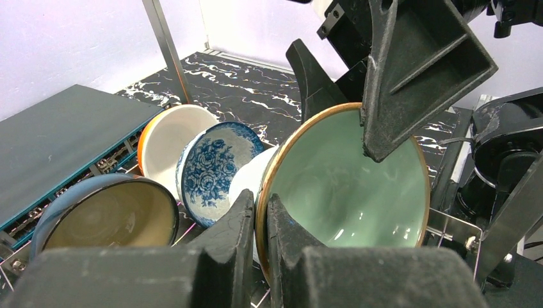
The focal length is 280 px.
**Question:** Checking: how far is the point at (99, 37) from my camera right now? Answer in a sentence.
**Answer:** The point at (99, 37) lies at roughly 0.640 m from the camera.

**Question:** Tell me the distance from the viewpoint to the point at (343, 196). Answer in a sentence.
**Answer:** The camera sees the point at (343, 196) at a depth of 0.186 m.

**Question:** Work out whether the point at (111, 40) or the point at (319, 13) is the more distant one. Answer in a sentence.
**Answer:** Ranking the point at (111, 40) and the point at (319, 13) by depth, the farther comes out as the point at (111, 40).

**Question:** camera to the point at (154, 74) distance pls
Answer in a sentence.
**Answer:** The estimated depth of the point at (154, 74) from the camera is 0.746 m.

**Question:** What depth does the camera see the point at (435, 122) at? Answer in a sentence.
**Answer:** The camera sees the point at (435, 122) at a depth of 0.492 m.

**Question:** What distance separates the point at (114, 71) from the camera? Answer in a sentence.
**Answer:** The depth of the point at (114, 71) is 0.695 m.

